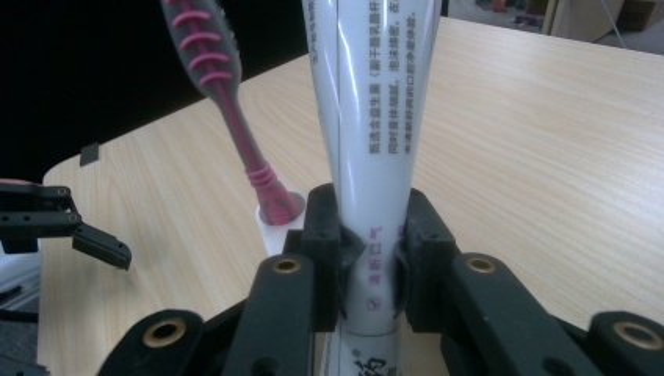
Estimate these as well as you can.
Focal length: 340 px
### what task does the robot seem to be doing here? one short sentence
The gripper is holding a toothpaste tube above a table, probably to pick it up or place it.

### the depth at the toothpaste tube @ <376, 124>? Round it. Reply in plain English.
The toothpaste tube @ <376, 124> sits about 3 inches away.

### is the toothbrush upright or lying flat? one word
upright

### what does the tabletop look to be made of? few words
light wood or wood-look laminate

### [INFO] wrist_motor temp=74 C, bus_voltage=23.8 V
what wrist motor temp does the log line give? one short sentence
The log gives a wrist motor temperature of 74 C.

